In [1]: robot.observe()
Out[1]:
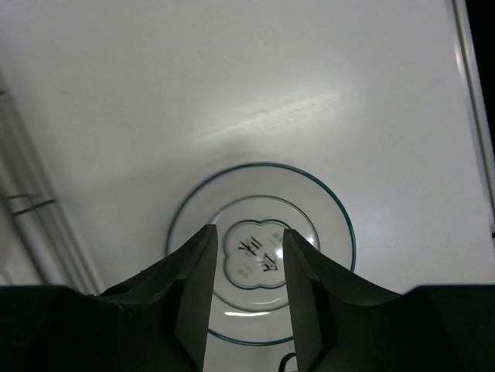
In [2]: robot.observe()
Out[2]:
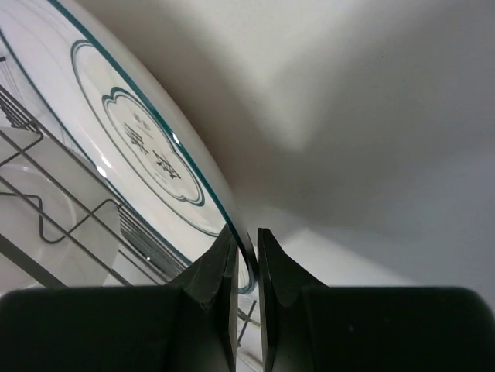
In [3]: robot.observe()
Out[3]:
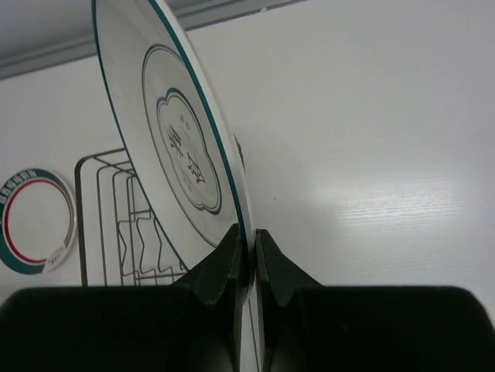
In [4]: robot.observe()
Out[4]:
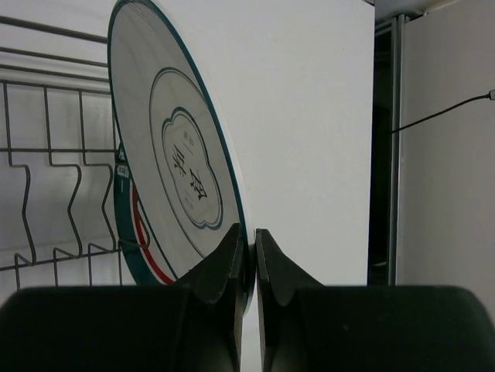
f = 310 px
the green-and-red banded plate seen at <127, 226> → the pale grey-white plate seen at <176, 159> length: 165 mm
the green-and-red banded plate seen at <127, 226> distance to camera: 310 mm
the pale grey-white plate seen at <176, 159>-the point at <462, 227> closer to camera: The pale grey-white plate seen at <176, 159>
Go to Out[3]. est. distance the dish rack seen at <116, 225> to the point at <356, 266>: 409 mm
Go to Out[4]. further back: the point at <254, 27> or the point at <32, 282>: The point at <254, 27>
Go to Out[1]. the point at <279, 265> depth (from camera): 336 mm
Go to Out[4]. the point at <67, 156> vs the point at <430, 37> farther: The point at <430, 37>
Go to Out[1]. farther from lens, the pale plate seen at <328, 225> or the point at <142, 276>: The pale plate seen at <328, 225>
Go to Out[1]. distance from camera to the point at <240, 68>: 306 mm
